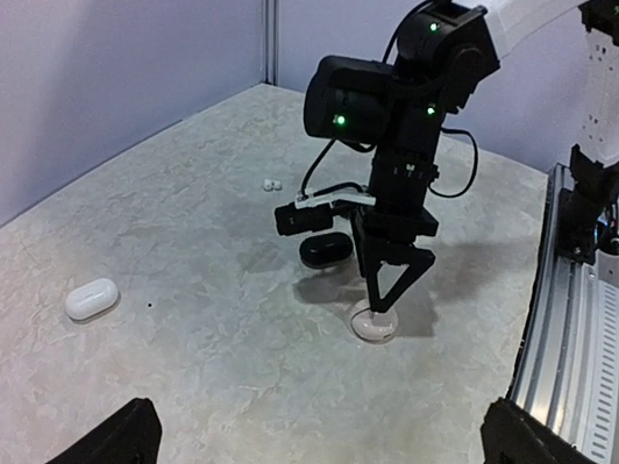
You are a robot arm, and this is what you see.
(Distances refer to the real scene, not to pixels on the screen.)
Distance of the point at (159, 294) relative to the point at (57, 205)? I get 281 mm.
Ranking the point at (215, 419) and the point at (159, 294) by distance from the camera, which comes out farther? The point at (159, 294) is the farther one.
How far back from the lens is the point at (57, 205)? The depth is 544 mm.
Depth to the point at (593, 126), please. About 419 mm from the camera.
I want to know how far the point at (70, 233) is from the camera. Somewhere near 499 mm.
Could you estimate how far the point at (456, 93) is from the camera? I'd estimate 291 mm.
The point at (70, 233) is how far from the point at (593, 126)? Straight line: 739 mm.
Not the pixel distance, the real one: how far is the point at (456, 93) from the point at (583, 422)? It comes to 353 mm.
